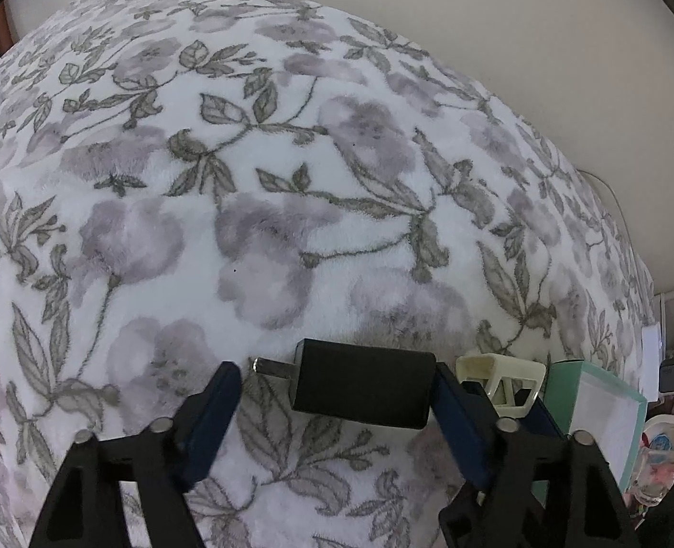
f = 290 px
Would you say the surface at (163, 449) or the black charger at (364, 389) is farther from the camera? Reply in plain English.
In this photo, of the surface at (163, 449) and the black charger at (364, 389), the more distant one is the black charger at (364, 389).
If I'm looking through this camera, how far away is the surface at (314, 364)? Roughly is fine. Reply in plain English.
The camera is separated from the surface at (314, 364) by 0.10 metres.
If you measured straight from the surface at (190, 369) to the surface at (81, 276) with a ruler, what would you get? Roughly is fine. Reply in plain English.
A string stretched from the surface at (190, 369) to the surface at (81, 276) would measure 0.08 metres.
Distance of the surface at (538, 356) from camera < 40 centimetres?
yes
